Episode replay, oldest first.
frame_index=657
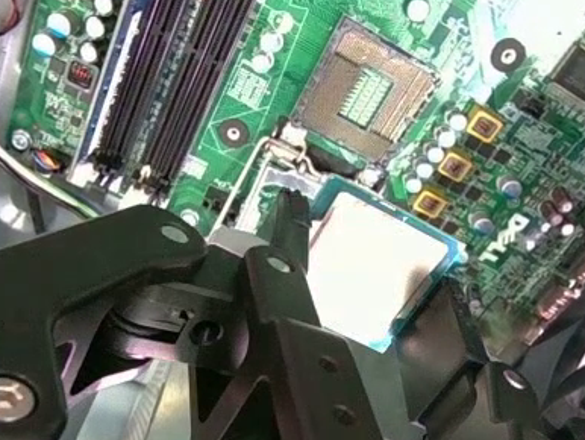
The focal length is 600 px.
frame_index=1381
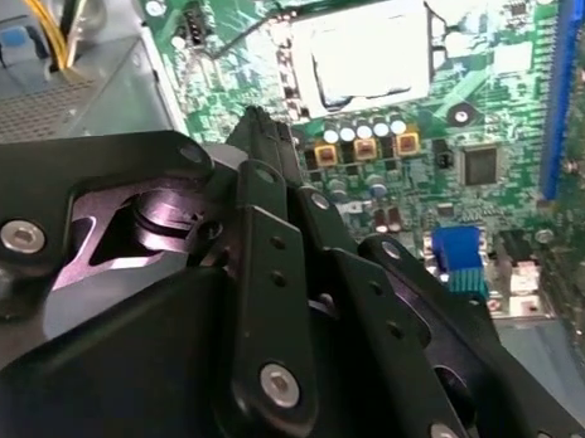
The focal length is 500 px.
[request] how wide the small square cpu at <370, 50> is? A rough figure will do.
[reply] 6 cm
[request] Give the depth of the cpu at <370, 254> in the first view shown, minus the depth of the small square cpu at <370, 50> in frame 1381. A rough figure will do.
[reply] -5 cm
